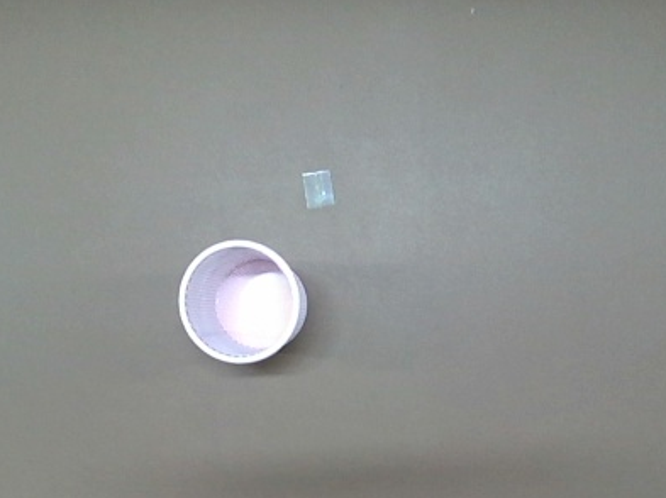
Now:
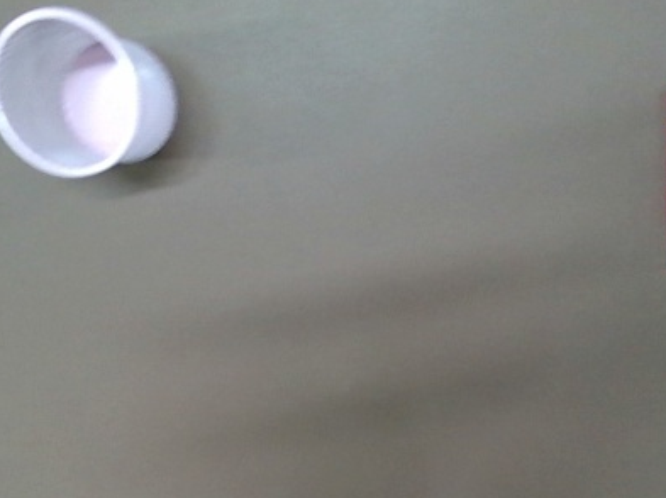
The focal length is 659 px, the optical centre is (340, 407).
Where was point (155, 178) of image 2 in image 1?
[275, 367]
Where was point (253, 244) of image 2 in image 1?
[346, 433]
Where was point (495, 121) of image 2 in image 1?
[564, 367]
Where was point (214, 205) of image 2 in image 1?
[319, 396]
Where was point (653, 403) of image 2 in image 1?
out of view
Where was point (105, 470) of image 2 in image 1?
out of view
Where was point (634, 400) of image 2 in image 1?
out of view
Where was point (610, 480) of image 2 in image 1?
out of view
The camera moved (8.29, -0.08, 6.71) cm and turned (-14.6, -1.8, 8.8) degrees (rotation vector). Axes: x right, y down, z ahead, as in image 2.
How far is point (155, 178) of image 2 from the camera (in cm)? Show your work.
Match in image 1: (275, 367)
Lens distortion: small
Corrected for the turn = (275, 367) rotated by (14.6, 1.8, -8.8) degrees = (274, 203)
Shift in x = 274 - 155 = 119 px
Pixels from centre = 274 - 340 = -66 px
Depth = (focal length * move right - pixels from centre * move ahead) / shift = (659 * 8.29 - (-66) * 6.71) / 119 = (5463.11 - (-442.86)) / 119 = 5905.97 / 119 = 49.6 cm
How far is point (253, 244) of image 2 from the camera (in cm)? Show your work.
Match in image 1: (346, 433)
Lens distortion: small
Corrected for the turn = (346, 433) rotated by (14.6, 1.8, -8.8) degrees = (358, 261)
Shift in x = 358 - 253 = 105 px
Pixels from centre = 358 - 340 = 18 px
Depth = (focal length * move right - pixels from centre * move ahead) / shift = (659 * 8.29 - 18 * 6.71) / 105 = (5463.11 - 120.78) / 105 = 5342.33 / 105 = 50.9 cm
